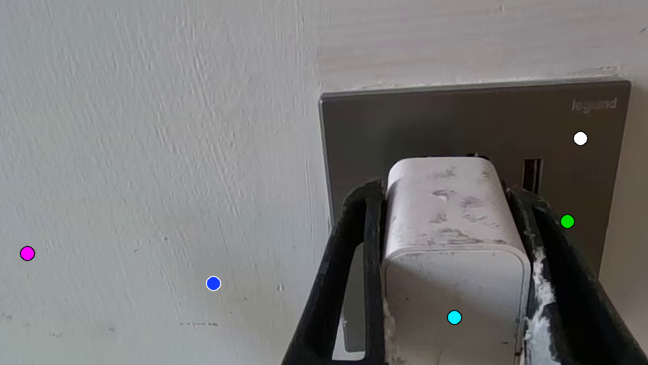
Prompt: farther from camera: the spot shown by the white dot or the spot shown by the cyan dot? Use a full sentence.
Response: Of the spot shown by the white dot and the spot shown by the cyan dot, the camera is farther from the spot shown by the white dot.

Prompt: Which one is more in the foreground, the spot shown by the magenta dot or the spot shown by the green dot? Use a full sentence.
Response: Of the spot shown by the magenta dot and the spot shown by the green dot, the one in front from the camera's view is the spot shown by the green dot.

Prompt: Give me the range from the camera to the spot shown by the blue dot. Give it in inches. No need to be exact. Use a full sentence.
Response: The spot shown by the blue dot sits 7 inches from the camera.

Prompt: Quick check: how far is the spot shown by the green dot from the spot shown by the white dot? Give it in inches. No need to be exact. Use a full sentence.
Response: The direct distance between the spot shown by the green dot and the spot shown by the white dot works out to 1 inch.

